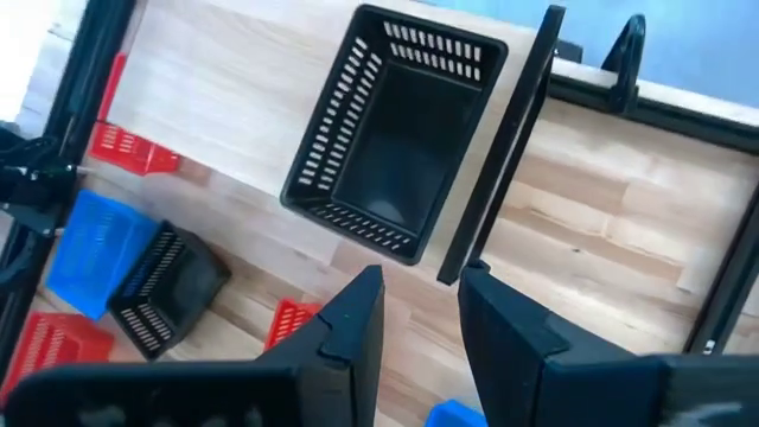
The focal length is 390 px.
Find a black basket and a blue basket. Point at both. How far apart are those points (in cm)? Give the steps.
Black basket: at (164, 294), depth ≈ 55.8 cm
Blue basket: at (109, 231), depth ≈ 55.9 cm
Offset in the image plane ≈ 12.3 cm
Depth offset = 55.9 - 55.8 = 0.1 cm
Total distance = √(offset in the image plane² + depth offset²) = √(12.3² + 0.1²) = 12.3 cm
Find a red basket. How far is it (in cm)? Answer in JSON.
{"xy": [293, 313], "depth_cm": 45.2}
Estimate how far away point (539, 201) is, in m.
0.420
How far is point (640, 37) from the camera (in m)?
0.358
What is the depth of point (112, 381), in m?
0.034
